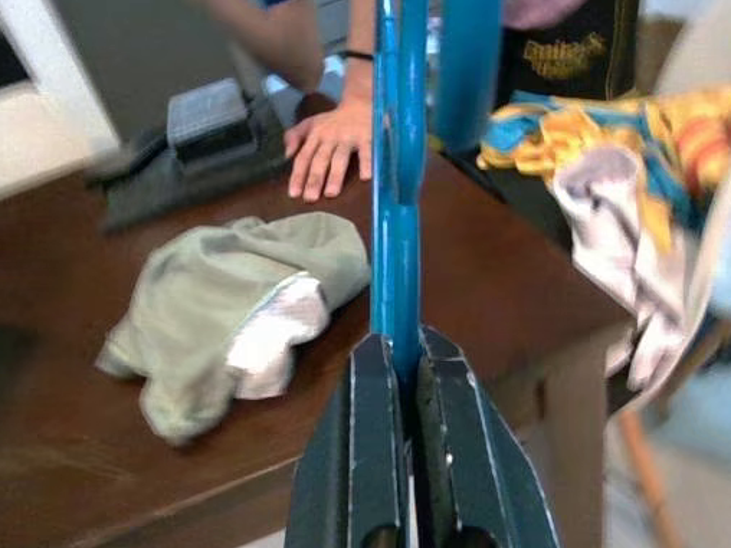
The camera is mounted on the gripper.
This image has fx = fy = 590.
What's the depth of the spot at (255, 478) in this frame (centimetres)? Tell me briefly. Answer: Around 28.9 cm.
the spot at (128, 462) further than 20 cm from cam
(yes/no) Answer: yes
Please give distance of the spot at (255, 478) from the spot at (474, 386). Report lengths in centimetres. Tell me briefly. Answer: I get 23.1 cm.
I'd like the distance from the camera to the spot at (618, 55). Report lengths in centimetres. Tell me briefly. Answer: Estimated at 84.0 cm.
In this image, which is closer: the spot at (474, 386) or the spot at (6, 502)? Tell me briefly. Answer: Pretty sure it's the spot at (474, 386).
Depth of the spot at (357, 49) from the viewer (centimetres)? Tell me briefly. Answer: Somewhere near 60.9 cm.
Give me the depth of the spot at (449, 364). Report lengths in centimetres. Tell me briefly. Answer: Maybe 9.0 cm.
